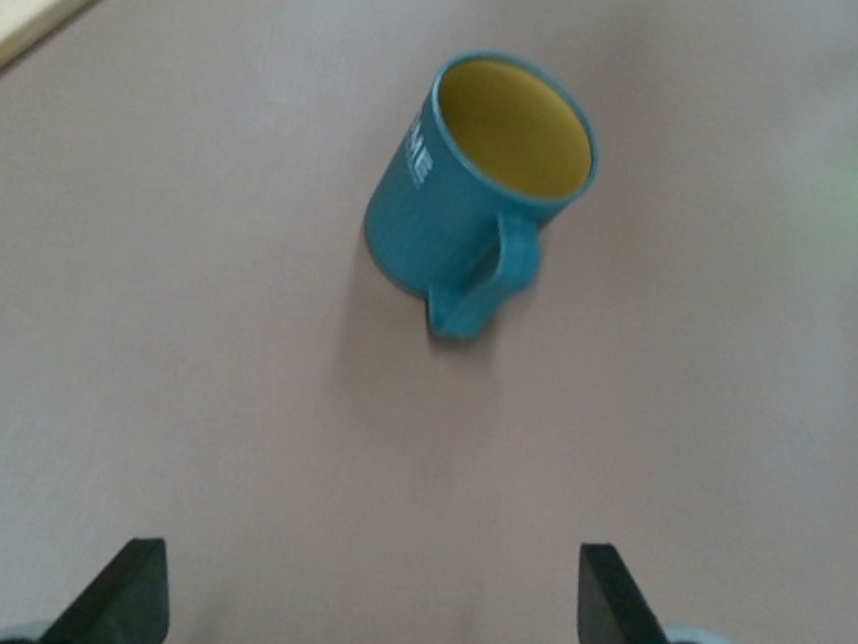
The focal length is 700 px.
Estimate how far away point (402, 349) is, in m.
0.337
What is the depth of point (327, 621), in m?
0.266
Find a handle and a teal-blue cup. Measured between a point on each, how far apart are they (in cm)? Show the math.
Handle: pixel (460, 311), depth ≈ 31.8 cm
Teal-blue cup: pixel (496, 156), depth ≈ 34.6 cm
Difference across the image ≈ 7.8 cm
Depth difference = 34.6 - 31.8 = 2.8 cm
Straight-line distance = √(difference across the image² + depth difference²) = √(7.8² + 2.8²) = 8.3 cm
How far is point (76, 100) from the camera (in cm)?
32.8
